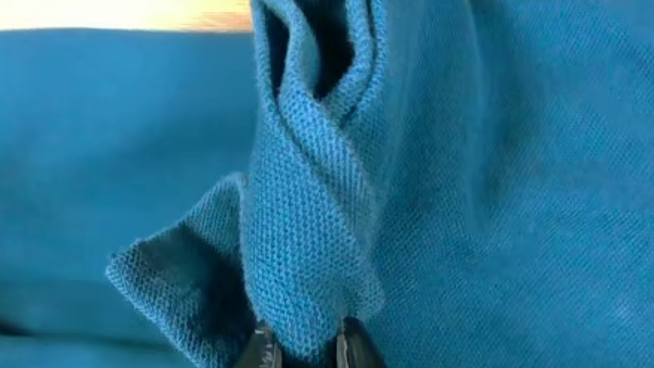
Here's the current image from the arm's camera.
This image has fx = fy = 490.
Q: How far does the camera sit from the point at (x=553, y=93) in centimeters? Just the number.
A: 17.2
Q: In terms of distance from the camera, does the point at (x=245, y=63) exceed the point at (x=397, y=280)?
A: Yes
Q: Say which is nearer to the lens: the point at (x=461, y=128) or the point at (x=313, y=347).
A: point at (x=313, y=347)
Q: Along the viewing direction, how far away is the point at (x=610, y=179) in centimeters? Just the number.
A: 16.5
